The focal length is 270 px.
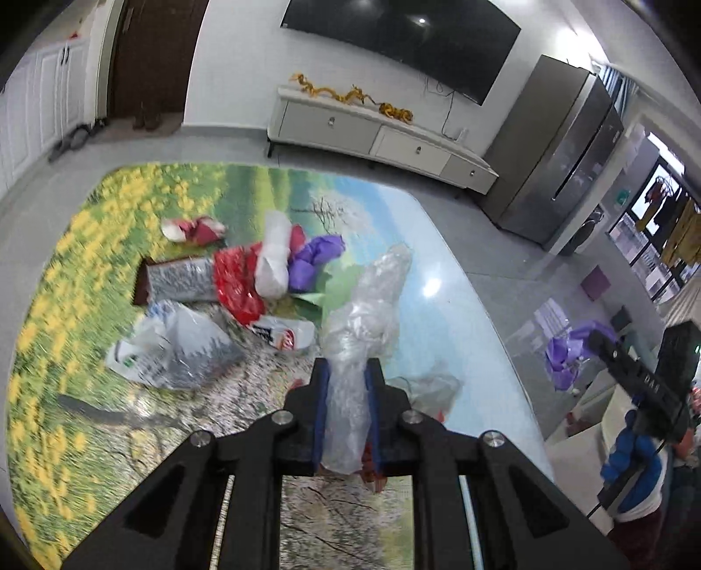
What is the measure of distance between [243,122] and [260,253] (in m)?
1.726

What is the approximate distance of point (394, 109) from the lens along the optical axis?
1.443 metres

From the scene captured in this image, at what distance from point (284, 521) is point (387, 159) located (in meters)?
1.843

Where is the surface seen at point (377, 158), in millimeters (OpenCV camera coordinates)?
(203, -896, 1595)

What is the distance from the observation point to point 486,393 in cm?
25.6

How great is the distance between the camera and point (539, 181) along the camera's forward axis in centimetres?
161.2

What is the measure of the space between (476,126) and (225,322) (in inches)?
95.17

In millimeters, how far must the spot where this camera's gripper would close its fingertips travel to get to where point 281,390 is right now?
90

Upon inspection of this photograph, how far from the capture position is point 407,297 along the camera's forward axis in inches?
12.14

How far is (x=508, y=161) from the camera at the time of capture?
1.765 metres

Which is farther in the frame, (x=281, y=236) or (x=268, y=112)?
(x=268, y=112)

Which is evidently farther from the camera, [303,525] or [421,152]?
[421,152]

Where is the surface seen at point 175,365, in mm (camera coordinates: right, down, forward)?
(-120, 49, 158)

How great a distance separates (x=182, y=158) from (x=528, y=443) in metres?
1.722

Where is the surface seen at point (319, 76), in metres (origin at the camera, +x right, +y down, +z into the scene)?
(-0.172, -1.366, 1.257)

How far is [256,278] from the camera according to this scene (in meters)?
0.207

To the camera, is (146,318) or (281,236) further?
(281,236)

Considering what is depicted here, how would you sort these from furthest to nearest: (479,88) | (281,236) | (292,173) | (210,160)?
(479,88) → (210,160) → (292,173) → (281,236)

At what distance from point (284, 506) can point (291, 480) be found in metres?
0.021

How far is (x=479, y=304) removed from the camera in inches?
13.82

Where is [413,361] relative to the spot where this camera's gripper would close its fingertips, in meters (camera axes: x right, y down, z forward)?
(0.065, 0.030, 0.122)

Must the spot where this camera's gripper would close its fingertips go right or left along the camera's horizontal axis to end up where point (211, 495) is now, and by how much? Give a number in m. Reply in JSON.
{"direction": "left", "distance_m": 0.035}

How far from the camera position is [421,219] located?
1.455 feet

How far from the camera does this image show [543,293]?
5.341ft

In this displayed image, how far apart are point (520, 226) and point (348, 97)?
1.811m

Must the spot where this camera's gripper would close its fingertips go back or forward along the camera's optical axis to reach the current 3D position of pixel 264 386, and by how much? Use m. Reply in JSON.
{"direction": "forward", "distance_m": 0.061}

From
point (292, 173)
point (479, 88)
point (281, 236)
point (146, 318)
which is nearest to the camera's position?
point (146, 318)
